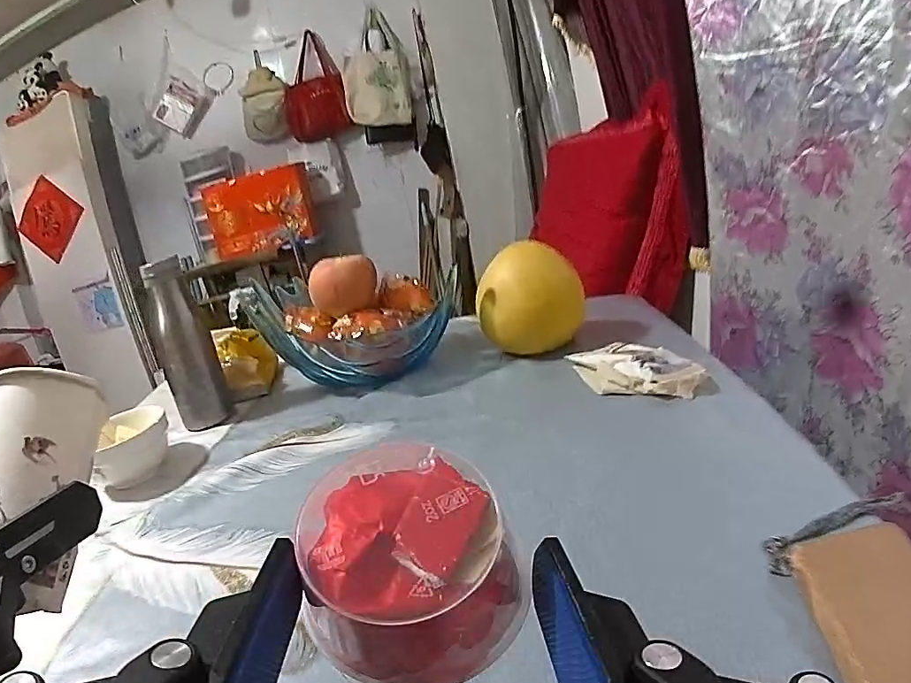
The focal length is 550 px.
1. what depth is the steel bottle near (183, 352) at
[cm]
59.9 centimetres
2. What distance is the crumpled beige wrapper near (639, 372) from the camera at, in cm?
49.2 centimetres
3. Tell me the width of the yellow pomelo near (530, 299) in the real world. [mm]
127 millimetres
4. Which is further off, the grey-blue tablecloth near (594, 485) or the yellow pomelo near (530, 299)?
The yellow pomelo
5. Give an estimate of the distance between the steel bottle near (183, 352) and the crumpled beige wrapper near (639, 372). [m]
0.501 metres
